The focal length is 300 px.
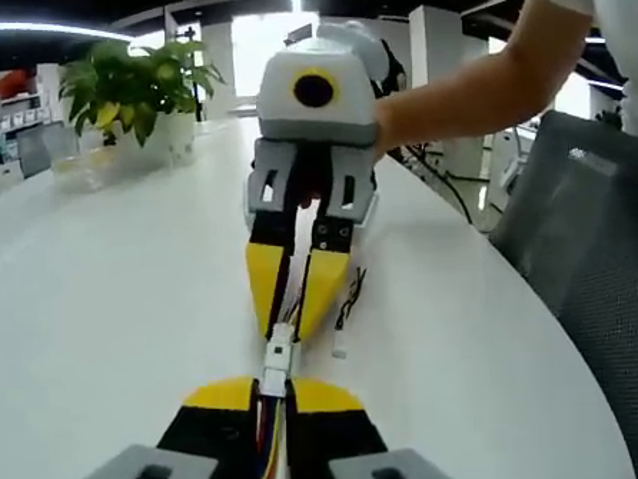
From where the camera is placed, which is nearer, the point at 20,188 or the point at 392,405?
the point at 392,405

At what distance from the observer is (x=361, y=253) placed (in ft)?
0.91

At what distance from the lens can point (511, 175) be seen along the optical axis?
1.38 m

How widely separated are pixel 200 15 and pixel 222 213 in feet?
19.75

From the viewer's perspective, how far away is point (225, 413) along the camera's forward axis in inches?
3.06

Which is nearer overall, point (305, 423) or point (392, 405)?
point (305, 423)

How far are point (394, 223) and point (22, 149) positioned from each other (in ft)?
9.00

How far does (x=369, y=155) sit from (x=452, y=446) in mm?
182

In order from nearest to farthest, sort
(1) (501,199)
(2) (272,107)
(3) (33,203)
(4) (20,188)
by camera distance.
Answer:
(2) (272,107), (3) (33,203), (4) (20,188), (1) (501,199)

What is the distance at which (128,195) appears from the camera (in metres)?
0.43

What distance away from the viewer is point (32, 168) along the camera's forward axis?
4.899 ft

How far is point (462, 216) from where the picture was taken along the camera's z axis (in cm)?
36.3

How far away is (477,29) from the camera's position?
4226 mm

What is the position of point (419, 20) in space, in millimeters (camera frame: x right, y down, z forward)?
(1846, -3603, 3879)

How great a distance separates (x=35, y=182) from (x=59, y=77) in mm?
6270

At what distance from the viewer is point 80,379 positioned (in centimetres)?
12.7

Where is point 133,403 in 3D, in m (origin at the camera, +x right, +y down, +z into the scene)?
(-0.097, 0.091, 0.123)

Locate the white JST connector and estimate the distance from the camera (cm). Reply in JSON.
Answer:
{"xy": [276, 356], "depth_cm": 12.9}
